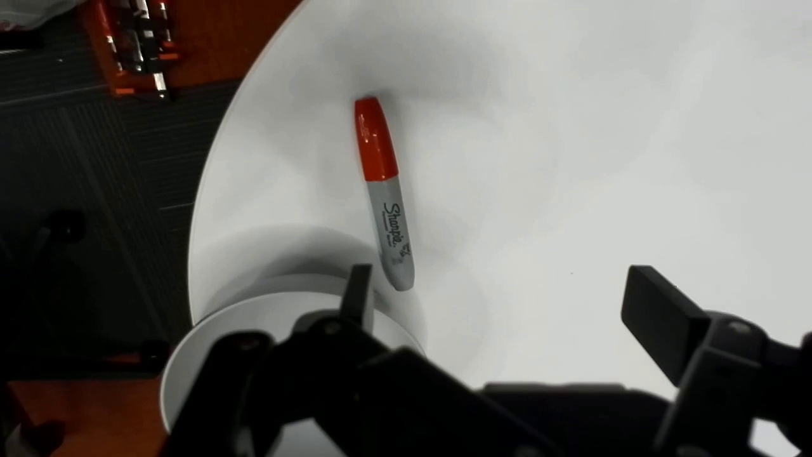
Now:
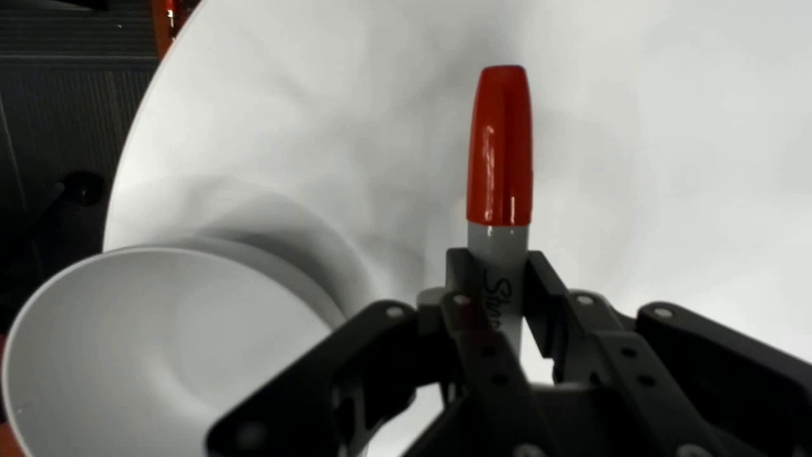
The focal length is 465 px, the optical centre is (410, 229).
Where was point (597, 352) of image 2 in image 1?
on the gripper
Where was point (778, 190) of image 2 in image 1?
[689, 147]
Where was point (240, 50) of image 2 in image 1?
[269, 127]
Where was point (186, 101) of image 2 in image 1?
[233, 174]
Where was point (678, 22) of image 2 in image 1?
[598, 43]
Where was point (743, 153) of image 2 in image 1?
[660, 127]
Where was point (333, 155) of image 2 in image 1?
[357, 190]
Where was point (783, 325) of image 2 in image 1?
[708, 241]
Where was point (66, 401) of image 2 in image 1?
hidden
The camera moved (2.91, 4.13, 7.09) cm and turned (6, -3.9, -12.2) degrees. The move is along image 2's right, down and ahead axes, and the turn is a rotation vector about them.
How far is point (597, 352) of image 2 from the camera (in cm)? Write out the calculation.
Same point in image 1: it moves with the camera, so can't triangulate
Depth ≈ 9.8 cm
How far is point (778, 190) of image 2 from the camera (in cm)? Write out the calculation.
Same point in image 1: (689, 147)
Lens distortion: small
Without the rotation = (689, 147) rotated by (-6, 3.9, 12.2) degrees = (738, 260)
Parallax in y = 260 − 190 = 70 px
Pixels from centre = 260 − 229 = 31 px
Depth = (focal length × move down − pixels from centre × move ahead) / parallax = (465 × 4.13 − 31 × 7.09) / 70 = (1920.45 − 219.79) / 70 = 1700.66 / 70 = 24.3 cm
